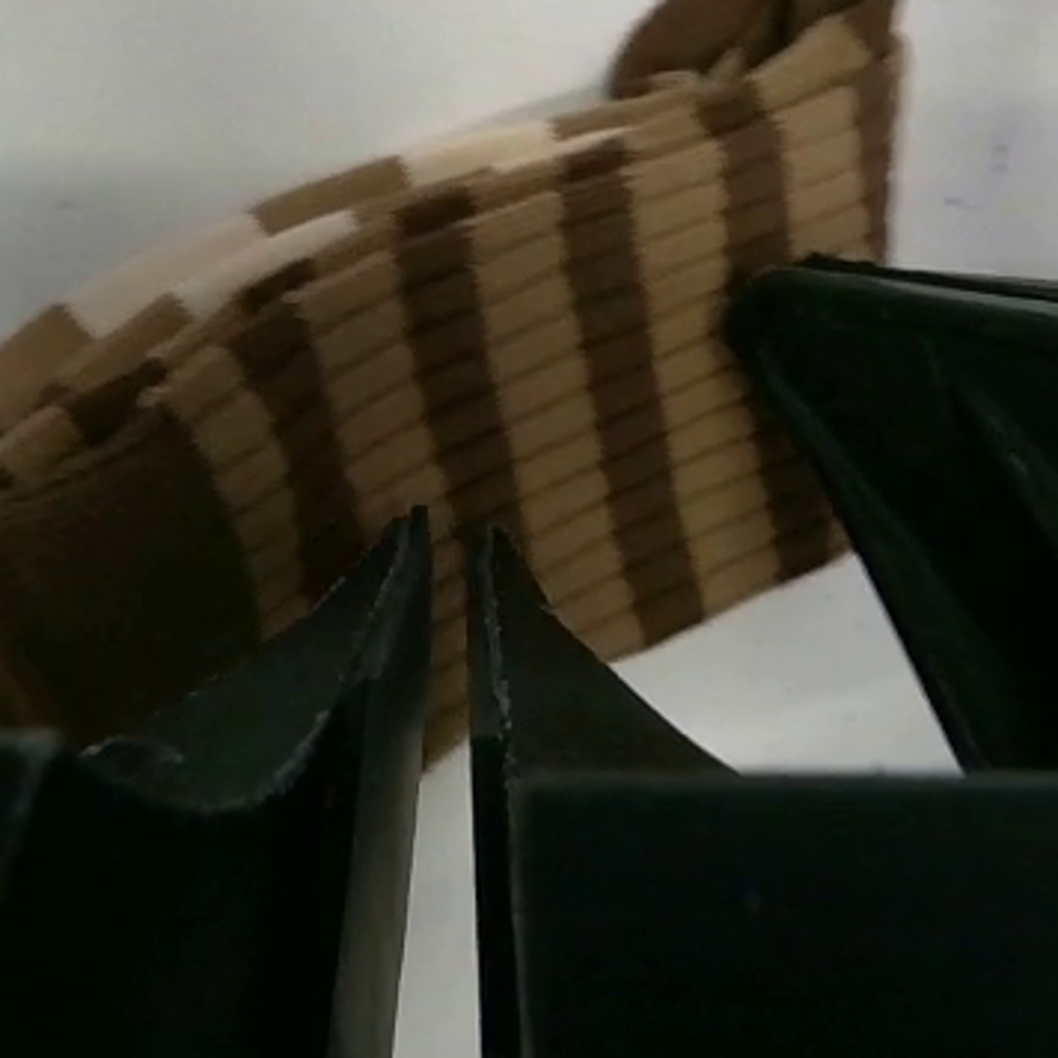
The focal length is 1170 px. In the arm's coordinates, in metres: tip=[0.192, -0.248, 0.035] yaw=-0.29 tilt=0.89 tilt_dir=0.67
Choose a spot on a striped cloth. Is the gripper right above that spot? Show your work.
Striped cloth: pixel (462, 325)
Spot straight below the gripper: (415, 531)
Error right in the picture ≈ 0.006 m
Error up in the picture ≈ 0.028 m
Picture right, in the arm's axes = (cos(yaw), sin(yaw)) = (cos(-0.29), sin(-0.29)) = (0.958, -0.286)
Picture up, in the arm's axes = (-sin(yaw), cos(yaw)) = (0.286, 0.958)
Move = error right × picture right + error up × picture up = 0.006 × (0.958, -0.286) + 0.028 × (0.286, 0.958) = (0.014, 0.025) m
Target = tip + move = (0.192, -0.248) + (0.014, 0.025) = (0.206, -0.223) m
Length of the move = √(0.014² + 0.025²) = 0.029 m
Lined up (within 0.02 m)? 0.029 ≥ 0.02, so no
